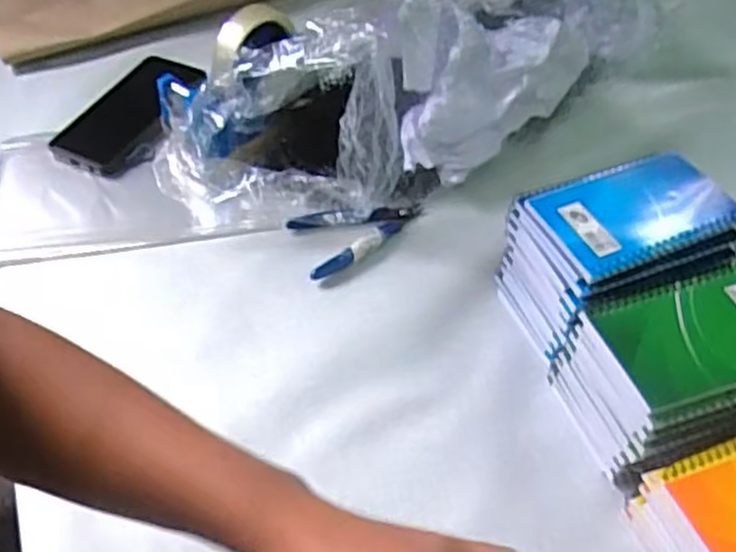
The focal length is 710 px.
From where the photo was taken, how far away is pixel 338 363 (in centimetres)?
54.0

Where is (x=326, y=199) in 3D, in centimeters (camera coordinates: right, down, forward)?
(-3.7, -6.6, 62.9)

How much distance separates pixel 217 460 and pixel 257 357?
23.3cm

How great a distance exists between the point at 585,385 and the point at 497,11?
389 millimetres

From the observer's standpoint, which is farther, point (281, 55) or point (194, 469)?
point (281, 55)

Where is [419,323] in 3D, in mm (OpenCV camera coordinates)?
(40, 39, 567)

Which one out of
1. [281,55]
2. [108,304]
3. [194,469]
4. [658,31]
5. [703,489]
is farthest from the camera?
[658,31]

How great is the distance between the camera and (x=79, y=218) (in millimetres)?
642

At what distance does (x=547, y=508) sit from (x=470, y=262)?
215mm

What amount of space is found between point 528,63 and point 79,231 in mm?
416

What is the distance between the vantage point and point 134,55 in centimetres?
78.9

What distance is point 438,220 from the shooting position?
648 millimetres

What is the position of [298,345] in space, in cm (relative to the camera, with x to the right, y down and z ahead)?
(-5.5, 5.5, 55.4)

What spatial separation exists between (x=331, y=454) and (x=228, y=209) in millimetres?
243

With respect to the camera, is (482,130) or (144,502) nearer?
(144,502)

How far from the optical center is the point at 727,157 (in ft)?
2.22

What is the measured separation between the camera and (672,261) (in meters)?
0.50

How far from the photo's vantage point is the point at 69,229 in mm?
636

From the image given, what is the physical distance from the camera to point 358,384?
529mm

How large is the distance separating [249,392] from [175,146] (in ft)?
0.88

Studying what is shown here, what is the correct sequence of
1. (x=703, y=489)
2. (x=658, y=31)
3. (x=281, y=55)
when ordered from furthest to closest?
(x=658, y=31) > (x=281, y=55) > (x=703, y=489)

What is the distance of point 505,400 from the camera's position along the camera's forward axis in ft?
1.72

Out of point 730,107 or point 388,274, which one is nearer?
point 388,274
